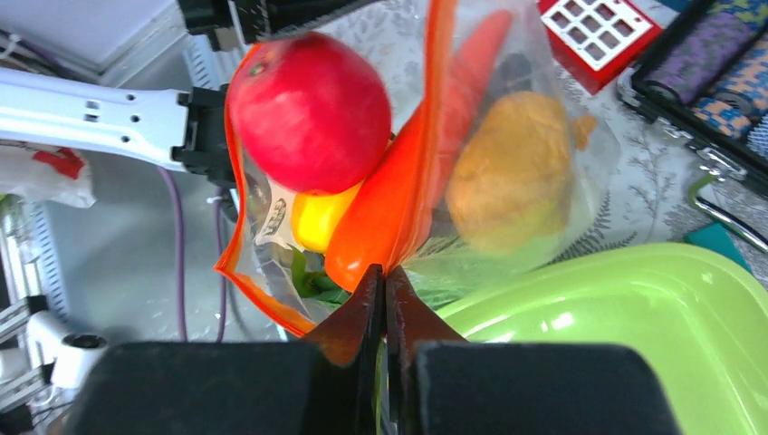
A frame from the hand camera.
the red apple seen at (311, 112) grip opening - 7.5 centimeters
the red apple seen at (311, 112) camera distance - 17.2 centimeters
